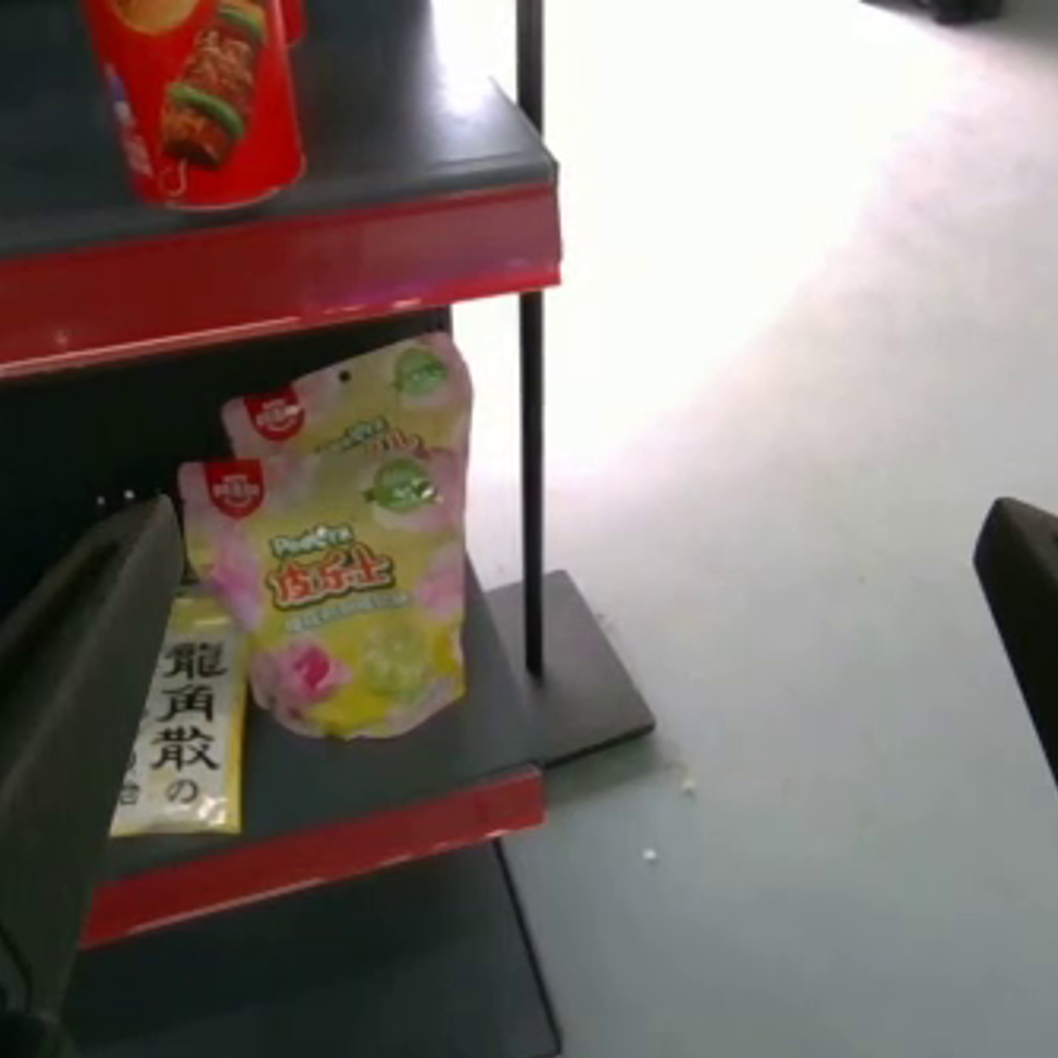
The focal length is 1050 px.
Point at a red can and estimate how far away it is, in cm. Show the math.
Location: (197, 68)
Edge pixels: (114, 108), (294, 92)
Size in pixels = √((294 − 114)² + (108 − 92)²) = 181 px
Actual size ≈ 6.1 cm
Distance = focal length × actual size ÷ size in pixels = 1050 × 6.1 ÷ 181 = 35.4 cm
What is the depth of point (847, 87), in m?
2.65
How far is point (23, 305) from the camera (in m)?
0.36
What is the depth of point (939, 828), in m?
1.27
